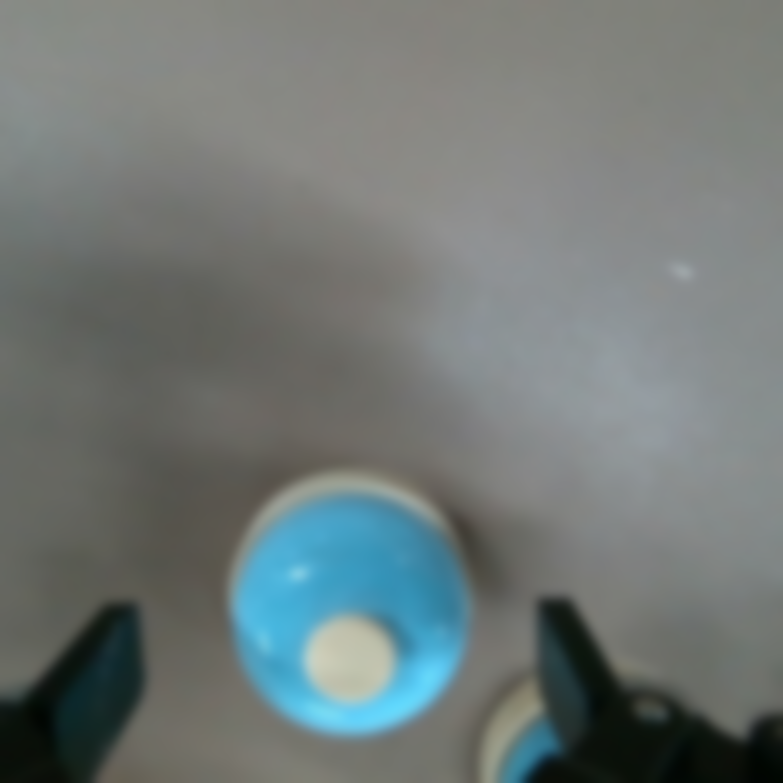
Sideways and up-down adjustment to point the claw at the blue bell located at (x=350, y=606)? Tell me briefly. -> Shift 0.3 cm to the right and 0.9 cm up.
